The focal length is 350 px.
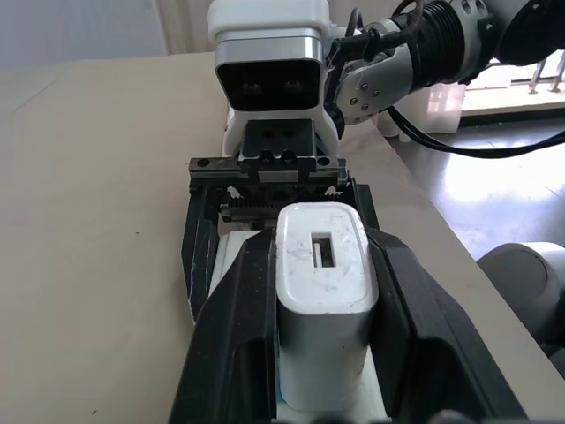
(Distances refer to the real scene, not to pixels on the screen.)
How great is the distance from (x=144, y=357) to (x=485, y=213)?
1.380 m

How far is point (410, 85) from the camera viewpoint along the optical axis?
0.843 feet

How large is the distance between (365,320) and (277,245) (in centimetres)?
2.7

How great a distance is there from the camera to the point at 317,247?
88 mm

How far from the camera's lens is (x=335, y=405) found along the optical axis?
94 mm

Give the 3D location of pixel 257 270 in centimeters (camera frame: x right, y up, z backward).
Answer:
(-0.5, -1.3, -7.6)

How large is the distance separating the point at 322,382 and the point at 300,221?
41 millimetres

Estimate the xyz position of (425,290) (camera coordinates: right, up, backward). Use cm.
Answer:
(2.8, -1.5, -6.8)

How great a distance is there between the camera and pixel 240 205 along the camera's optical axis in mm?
175

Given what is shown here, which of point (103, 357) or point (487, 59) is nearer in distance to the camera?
point (103, 357)

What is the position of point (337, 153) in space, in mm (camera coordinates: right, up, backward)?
(31, 33, -195)

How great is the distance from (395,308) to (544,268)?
305mm

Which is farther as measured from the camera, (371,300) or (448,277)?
(448,277)

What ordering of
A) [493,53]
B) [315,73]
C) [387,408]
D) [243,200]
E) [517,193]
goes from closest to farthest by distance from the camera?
[387,408] < [315,73] < [243,200] < [493,53] < [517,193]

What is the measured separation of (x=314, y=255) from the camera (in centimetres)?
8.6

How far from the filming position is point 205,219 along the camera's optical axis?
0.157 metres

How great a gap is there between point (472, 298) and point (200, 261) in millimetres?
131

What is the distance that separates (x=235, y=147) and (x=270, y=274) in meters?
0.137

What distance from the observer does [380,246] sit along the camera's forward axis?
3.26 inches

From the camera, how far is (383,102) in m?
0.260

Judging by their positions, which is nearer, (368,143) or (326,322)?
(326,322)

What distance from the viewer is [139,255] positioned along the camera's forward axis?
0.200 meters

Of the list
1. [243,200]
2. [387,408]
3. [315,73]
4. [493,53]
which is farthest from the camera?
[493,53]
